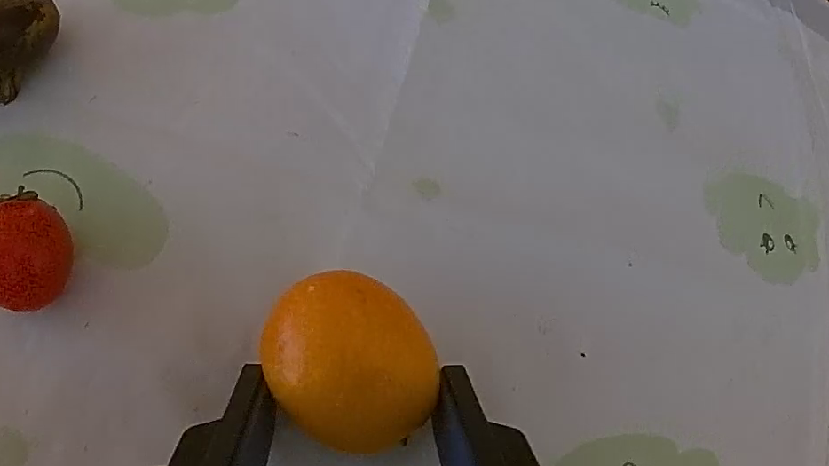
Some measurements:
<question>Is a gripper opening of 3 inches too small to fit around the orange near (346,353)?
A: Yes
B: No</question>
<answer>B</answer>
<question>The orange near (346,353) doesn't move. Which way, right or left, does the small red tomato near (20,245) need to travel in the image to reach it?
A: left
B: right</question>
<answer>B</answer>
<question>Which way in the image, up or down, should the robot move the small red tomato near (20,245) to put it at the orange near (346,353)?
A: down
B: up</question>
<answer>A</answer>
